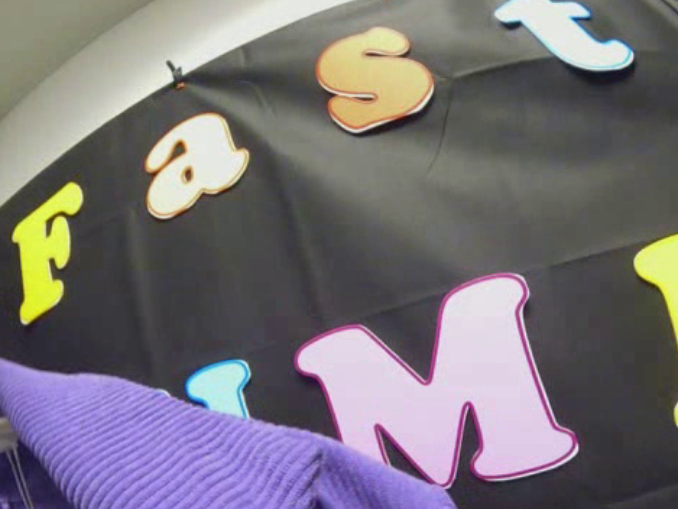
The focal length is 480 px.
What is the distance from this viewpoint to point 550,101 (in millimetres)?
651

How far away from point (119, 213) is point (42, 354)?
385mm

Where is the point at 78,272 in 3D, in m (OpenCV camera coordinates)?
(-0.537, 0.016, 0.856)

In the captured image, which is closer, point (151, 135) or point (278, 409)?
point (278, 409)

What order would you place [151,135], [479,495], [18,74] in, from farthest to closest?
[18,74]
[151,135]
[479,495]

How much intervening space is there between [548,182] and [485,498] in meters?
0.49

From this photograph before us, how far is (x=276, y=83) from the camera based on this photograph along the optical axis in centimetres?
84.6

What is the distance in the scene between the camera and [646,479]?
42.5 cm

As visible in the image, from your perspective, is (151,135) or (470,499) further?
(151,135)

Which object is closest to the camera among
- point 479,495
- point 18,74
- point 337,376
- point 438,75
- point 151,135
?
point 479,495

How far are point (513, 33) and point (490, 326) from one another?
609 millimetres

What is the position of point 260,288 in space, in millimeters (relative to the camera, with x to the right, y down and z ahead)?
(-119, 57, 699)

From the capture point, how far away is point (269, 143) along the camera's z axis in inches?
31.18

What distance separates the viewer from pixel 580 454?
468 millimetres

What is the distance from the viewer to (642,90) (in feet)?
1.99

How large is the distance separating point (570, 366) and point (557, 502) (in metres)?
0.20

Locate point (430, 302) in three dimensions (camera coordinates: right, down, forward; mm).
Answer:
(121, 70, 602)

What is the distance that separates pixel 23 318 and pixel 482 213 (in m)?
0.98

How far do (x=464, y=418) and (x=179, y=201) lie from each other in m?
0.64

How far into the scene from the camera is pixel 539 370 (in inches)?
20.55

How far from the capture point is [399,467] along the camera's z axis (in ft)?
1.75

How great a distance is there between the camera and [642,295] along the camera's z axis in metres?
0.51

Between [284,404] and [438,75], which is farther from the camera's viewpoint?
[438,75]
